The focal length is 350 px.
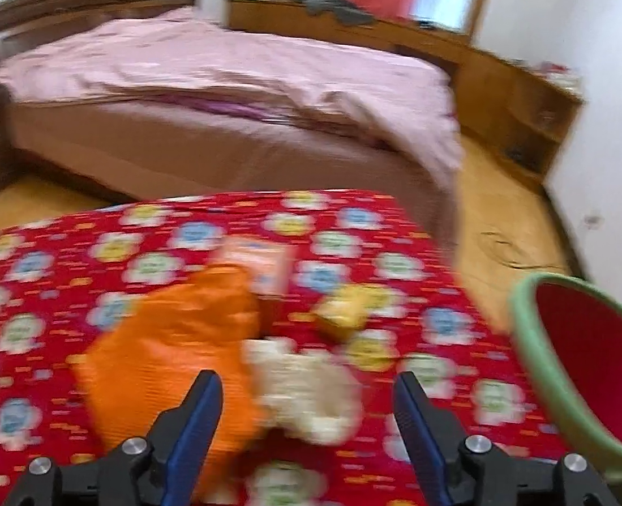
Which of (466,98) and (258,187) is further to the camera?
(466,98)

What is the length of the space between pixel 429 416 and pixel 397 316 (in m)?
0.180

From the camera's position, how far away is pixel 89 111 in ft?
3.069

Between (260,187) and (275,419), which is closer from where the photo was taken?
(275,419)

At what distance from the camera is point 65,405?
0.159 m

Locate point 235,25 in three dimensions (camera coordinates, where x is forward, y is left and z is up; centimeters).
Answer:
(290.6, 75.0, 230.3)

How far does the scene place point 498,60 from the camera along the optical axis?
2188 mm

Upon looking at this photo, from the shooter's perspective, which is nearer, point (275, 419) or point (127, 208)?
point (275, 419)

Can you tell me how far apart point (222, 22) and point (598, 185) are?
3.443 meters

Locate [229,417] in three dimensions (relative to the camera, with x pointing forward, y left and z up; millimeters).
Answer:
(144, 38, -75)

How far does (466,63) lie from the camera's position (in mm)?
2407

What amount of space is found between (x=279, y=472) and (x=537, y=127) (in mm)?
2705

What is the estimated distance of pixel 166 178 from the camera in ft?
3.225

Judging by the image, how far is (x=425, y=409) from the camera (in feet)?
0.278

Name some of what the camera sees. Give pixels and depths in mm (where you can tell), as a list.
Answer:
- crumpled white tissue (305, 389): 156 mm
- small yellow box (344, 310): 234 mm
- red flowered tablecloth (5, 321)
- bin (593, 361): 330 mm
- orange plastic bag (169, 361): 156 mm
- orange carton (260, 262): 217 mm

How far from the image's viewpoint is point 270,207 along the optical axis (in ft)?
1.133

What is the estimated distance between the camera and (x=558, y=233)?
1656 mm

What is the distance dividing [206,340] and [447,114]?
4.242ft
